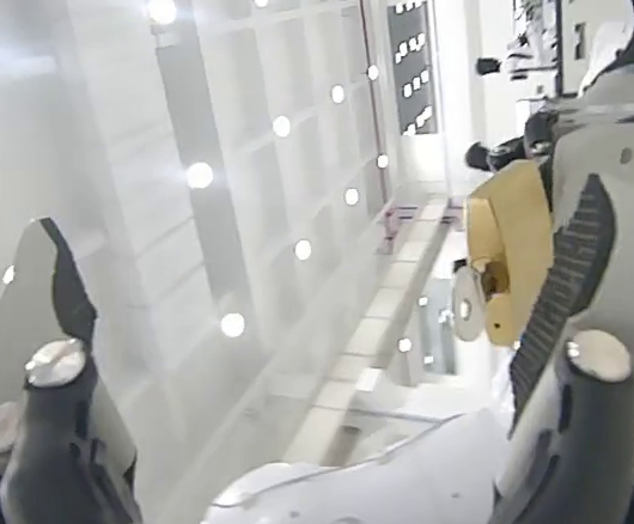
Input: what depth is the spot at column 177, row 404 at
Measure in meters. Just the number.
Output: 4.27
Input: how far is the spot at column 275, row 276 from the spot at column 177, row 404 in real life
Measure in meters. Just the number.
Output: 1.54
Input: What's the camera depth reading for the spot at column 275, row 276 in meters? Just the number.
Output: 5.31
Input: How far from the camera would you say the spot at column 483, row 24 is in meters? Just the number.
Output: 6.06
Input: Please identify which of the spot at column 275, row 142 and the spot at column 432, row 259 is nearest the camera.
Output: spot at column 275, row 142
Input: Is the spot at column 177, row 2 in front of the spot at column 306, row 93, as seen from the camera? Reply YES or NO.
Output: YES
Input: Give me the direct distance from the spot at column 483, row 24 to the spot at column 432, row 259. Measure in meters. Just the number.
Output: 2.63
